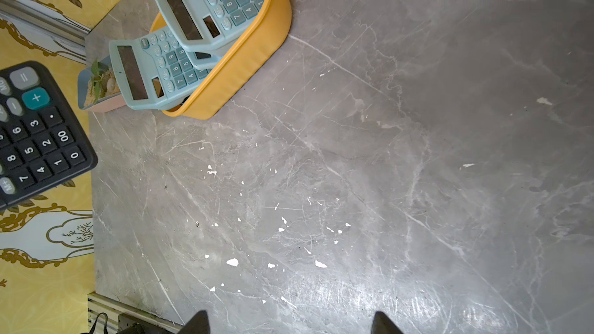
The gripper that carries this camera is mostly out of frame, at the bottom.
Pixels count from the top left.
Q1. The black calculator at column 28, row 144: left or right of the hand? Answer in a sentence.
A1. To reach the black calculator at column 28, row 144, the hand has to go left.

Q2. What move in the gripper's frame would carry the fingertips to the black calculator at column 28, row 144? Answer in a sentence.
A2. The TCP reaches the black calculator at column 28, row 144 after a tool-frame translation of 10.7 inches to the left, 1.2 inches up and 6.5 inches forward.

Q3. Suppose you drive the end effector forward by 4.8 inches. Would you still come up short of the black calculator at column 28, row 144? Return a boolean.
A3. true

